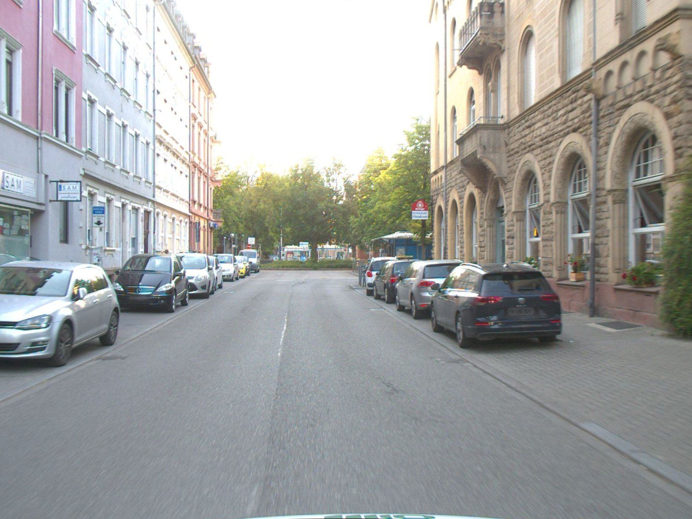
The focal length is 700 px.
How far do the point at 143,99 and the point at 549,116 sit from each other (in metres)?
24.8

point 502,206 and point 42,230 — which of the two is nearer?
point 42,230

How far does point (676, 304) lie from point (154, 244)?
106 ft

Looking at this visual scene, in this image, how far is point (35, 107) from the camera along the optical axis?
21.9m

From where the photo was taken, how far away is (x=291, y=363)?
10544mm

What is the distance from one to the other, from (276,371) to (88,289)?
356 cm

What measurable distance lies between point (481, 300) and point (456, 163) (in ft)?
60.1

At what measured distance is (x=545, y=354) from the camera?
11.5 meters

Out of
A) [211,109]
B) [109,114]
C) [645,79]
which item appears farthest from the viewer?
[211,109]

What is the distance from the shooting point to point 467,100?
2776 centimetres

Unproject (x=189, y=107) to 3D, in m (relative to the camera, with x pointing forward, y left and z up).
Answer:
(52.77, 11.86, 11.00)

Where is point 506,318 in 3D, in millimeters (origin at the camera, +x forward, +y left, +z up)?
(11868, -2717, -957)

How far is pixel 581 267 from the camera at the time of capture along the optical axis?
17.1m

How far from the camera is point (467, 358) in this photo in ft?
38.3

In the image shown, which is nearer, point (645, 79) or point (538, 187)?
point (645, 79)

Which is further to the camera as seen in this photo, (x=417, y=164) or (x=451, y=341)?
(x=417, y=164)

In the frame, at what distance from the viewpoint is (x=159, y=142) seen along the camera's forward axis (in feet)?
135

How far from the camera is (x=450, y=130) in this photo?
1220 inches

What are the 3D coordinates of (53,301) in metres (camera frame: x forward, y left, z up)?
(10.40, 4.36, -0.60)

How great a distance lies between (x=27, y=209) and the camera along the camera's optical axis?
2134 centimetres

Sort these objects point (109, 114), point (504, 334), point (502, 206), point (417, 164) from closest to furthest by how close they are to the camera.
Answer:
point (504, 334) < point (502, 206) < point (109, 114) < point (417, 164)

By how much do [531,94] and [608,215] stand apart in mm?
6688

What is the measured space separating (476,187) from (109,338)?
15642 millimetres
